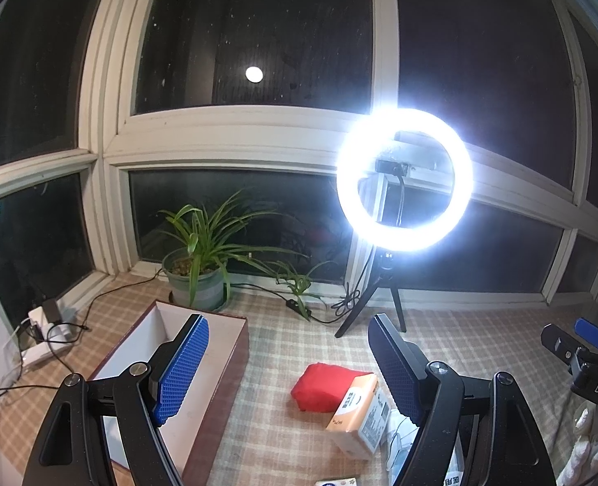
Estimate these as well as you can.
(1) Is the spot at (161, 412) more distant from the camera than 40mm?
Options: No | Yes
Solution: Yes
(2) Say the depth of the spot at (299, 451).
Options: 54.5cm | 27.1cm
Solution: 27.1cm
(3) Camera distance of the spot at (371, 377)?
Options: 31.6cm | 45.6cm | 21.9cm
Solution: 31.6cm
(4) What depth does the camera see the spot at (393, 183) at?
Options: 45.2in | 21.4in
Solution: 21.4in
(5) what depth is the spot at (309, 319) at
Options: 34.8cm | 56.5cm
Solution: 56.5cm
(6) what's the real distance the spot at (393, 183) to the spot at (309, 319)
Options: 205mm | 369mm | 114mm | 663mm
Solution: 369mm
